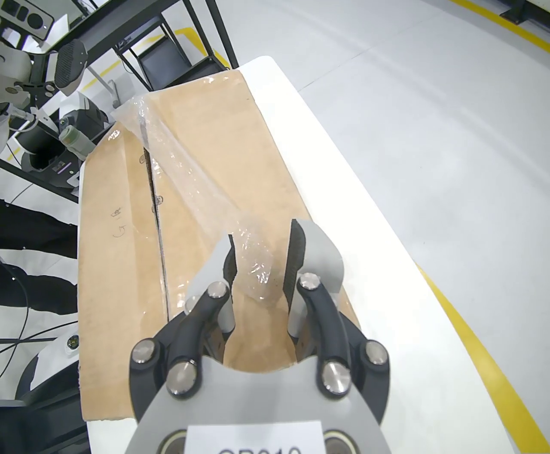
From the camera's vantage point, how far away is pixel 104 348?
0.549ft

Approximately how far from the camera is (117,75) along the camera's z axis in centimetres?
177.5

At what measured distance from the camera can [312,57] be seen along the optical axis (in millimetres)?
1317

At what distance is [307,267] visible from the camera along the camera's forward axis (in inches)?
3.68

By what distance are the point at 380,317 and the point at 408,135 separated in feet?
3.592

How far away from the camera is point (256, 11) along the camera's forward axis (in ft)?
5.543

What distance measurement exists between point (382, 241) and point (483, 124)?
122.0cm

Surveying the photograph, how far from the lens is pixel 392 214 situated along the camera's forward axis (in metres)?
0.895

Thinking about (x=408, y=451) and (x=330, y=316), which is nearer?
(x=330, y=316)

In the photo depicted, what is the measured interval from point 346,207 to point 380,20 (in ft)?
6.142

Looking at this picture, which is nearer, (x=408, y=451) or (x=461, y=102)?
(x=408, y=451)

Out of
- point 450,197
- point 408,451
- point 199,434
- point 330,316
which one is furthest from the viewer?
point 450,197

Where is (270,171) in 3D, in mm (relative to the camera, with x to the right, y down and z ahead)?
(3, -48, 181)

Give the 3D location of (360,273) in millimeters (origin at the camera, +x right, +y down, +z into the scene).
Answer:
(127, 63, 281)

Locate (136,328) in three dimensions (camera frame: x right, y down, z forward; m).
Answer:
(-0.103, 0.080, 0.163)

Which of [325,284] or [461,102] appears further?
[461,102]

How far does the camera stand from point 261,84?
46.5cm

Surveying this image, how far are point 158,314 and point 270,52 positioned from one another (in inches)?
72.66

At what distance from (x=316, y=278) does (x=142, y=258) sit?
16.1 cm

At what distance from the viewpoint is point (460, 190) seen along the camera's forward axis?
0.848m

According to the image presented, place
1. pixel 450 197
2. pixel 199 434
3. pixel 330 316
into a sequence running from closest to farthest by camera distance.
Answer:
1. pixel 199 434
2. pixel 330 316
3. pixel 450 197

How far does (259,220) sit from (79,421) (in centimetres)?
84.5

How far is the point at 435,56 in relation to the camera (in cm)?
111.2
